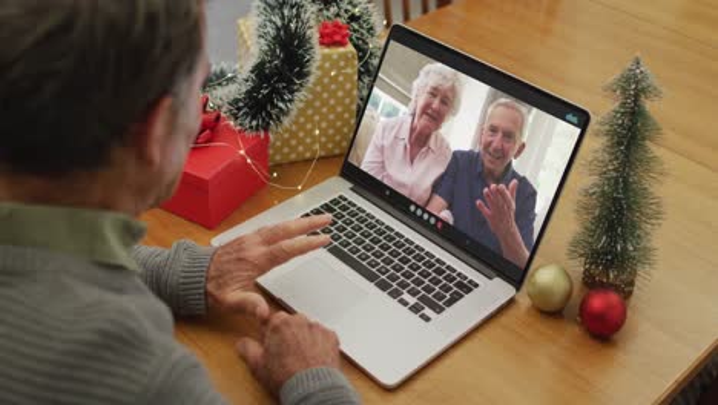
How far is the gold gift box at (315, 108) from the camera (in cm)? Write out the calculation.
Edges: (239, 19), (342, 153)
Actual size ≈ 27.3 cm
Apparent size = √((342 − 239)² + (153 − 19)²) = 169 px
Focal length ≈ 800 px
Distance from the camera = focal length × actual size / apparent size = 800 × 27.3 / 169 = 129.2 cm
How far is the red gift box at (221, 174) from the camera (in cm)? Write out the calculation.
Edges: (248, 133), (198, 225)
Actual size ≈ 15.3 cm
Apparent size = √((248 − 198)² + (225 − 133)²) = 105 px
Distance from the camera = focal length × actual size / apparent size = 800 × 15.3 / 105 = 116.6 cm
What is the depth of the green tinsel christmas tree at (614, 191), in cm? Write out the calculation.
Edges: (637, 56), (592, 288)
Actual size ≈ 30.1 cm
Apparent size = √((637 − 592)² + (288 − 56)²) = 236 px
Distance from the camera = focal length × actual size / apparent size = 800 × 30.1 / 236 = 102.0 cm
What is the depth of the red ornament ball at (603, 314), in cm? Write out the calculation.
Edges: (603, 288), (603, 339)
Actual size ≈ 6.3 cm
Apparent size = 339 − 288 = 51 px
Distance from the camera = focal length × actual size / apparent size = 800 × 6.3 / 51 = 98.8 cm
